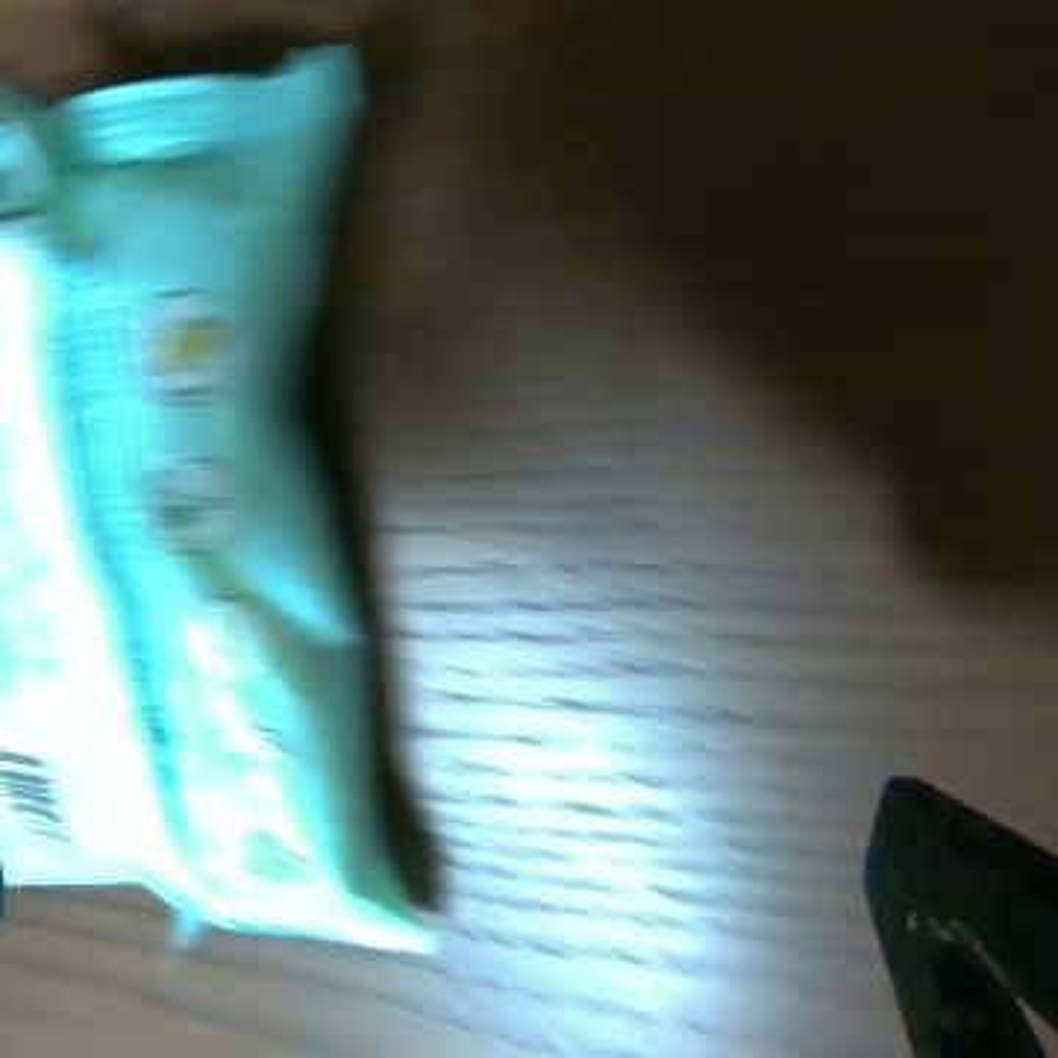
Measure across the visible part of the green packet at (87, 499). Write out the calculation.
Real span: about 11.6 cm
Opposite edges: (55, 109), (120, 883)
Span in the image = sqrt((120 - 55)^2 + (883 - 109)^2) = 777 px
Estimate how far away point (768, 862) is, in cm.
13.7
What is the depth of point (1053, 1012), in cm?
6.9
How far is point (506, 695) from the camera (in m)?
0.142
